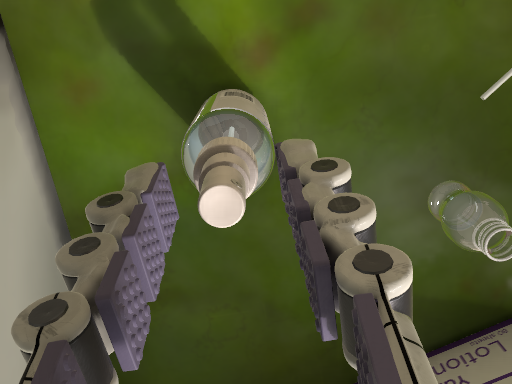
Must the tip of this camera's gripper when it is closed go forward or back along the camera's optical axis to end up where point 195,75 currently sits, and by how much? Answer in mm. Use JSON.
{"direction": "forward", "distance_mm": 118}

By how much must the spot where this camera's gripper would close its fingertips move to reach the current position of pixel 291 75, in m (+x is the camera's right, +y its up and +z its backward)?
(0.030, 0.071, -0.119)

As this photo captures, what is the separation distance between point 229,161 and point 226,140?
1.9 cm

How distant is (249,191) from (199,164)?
0.069 ft

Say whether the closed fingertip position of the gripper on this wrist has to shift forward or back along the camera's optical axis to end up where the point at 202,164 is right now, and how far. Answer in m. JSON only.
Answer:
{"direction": "forward", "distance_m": 0.023}

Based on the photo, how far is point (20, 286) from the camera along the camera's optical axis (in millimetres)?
254

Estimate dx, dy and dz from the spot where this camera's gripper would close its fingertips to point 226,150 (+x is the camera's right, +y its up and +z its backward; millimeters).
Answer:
(-1, 20, -22)

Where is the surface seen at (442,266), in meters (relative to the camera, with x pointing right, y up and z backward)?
(0.122, -0.049, -0.309)

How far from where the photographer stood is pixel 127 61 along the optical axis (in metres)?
0.264

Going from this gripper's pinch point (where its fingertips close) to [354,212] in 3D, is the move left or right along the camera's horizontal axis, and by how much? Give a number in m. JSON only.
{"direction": "right", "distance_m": 0.033}

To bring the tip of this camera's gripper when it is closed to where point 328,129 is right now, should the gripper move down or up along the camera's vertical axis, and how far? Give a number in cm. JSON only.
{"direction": "up", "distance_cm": 4.1}

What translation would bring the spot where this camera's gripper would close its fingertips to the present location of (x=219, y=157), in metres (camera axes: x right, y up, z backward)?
(-0.003, 0.017, -0.015)

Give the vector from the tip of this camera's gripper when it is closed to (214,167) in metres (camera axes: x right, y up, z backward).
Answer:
(-0.004, 0.013, -0.011)

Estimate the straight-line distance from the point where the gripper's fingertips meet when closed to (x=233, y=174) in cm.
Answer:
1.1

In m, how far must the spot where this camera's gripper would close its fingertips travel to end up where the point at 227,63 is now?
0.139

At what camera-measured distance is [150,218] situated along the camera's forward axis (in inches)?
5.30

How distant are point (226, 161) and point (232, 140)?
2.0 cm

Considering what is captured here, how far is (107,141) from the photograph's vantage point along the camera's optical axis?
0.912 feet

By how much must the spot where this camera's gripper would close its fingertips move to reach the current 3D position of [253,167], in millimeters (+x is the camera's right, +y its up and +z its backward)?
(9, 14, -24)

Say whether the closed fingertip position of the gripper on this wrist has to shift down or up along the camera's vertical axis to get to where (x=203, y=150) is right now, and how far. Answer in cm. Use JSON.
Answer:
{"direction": "up", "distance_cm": 2.0}
